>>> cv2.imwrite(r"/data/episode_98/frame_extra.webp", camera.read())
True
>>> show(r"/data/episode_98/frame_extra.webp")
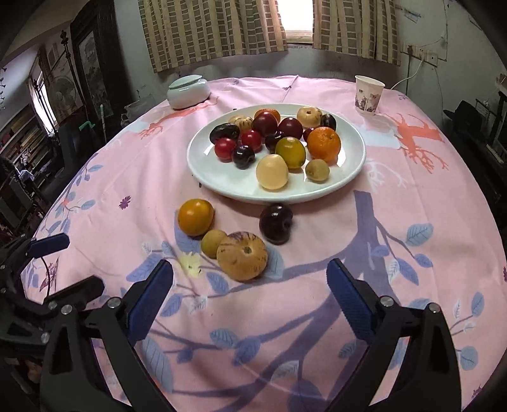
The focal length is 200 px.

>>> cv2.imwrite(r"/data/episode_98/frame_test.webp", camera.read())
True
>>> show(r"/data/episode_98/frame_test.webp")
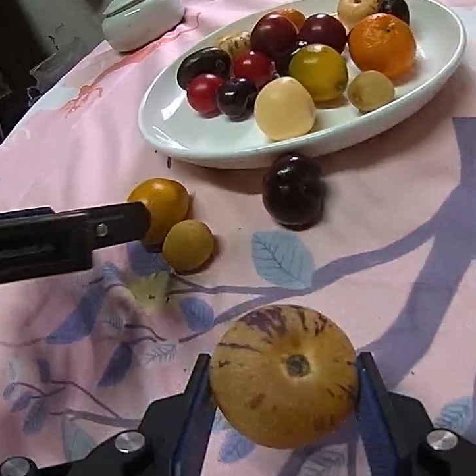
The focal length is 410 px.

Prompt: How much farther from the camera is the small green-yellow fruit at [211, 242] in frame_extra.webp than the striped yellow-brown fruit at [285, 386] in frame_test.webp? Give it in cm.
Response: 7.8

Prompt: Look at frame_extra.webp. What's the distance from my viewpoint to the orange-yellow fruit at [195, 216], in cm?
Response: 18.8

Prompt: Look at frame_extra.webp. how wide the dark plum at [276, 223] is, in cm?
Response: 3.2

